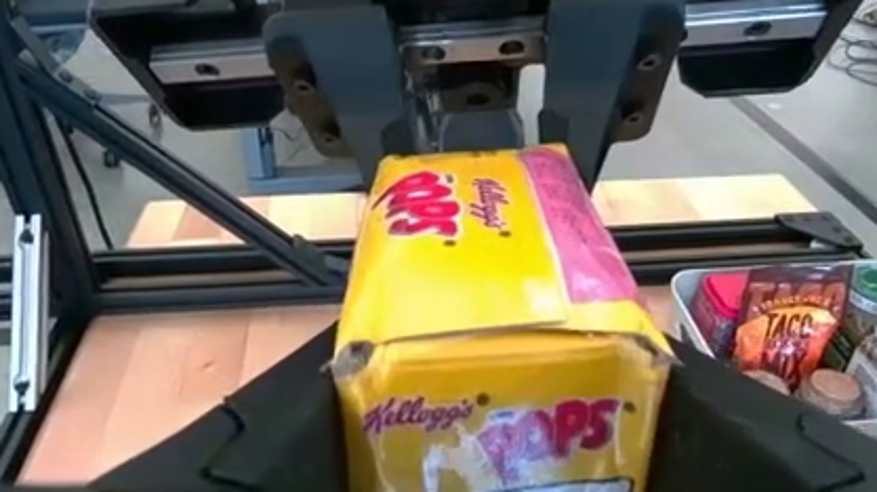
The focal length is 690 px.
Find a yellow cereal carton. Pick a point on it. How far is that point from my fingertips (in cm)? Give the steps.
Where the fingertips would meet: pixel (498, 350), depth ≈ 10.9 cm
Yellow cereal carton: pixel (503, 360), depth ≈ 8.2 cm
Ahead = object depth - fingertip depth = 8.2 - 10.9 = -2.7 cm
Right of the fingertips ≈ -0.2 cm
Down from the fingertips ≈ -0.3 cm
Total distance = √(ahead² + right² + down²) = √((-2.7)² + (-0.2)² + (-0.3)²) = 2.7 cm
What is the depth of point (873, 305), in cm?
46.8
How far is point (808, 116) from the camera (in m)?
2.894
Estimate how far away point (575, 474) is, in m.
0.088
